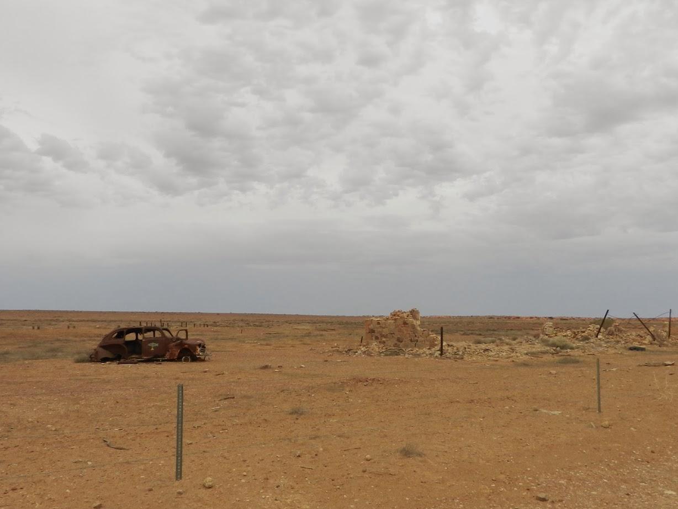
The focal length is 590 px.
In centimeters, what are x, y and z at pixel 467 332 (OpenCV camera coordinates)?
(1208, 735, 5648)

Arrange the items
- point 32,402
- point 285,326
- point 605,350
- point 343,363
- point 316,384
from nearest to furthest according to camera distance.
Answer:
point 32,402
point 316,384
point 343,363
point 605,350
point 285,326

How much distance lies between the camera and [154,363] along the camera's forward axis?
80.1 feet

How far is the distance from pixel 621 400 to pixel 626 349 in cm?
2051

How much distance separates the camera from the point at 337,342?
135 feet

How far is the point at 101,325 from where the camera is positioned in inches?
2672

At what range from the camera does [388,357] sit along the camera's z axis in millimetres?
29105

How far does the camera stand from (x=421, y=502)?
309 inches

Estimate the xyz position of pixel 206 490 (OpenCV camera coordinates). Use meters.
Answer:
(-1.77, 3.13, 7.98)

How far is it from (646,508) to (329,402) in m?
8.21

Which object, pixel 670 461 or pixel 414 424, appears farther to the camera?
pixel 414 424

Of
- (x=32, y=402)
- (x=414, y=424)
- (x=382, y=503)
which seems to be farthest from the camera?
(x=32, y=402)

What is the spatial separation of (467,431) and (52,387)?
11.9m

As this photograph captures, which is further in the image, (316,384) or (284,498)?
(316,384)

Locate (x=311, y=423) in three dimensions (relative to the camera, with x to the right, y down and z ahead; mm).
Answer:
(-567, 3462, 12287)

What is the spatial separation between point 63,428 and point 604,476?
974 centimetres

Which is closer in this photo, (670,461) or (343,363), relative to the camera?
(670,461)

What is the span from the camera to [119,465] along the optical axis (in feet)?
29.8

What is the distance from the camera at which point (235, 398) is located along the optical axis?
50.5 feet

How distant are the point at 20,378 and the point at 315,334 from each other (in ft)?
114

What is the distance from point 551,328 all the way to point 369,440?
110ft

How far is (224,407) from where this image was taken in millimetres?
14080

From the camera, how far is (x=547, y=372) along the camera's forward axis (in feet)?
71.2
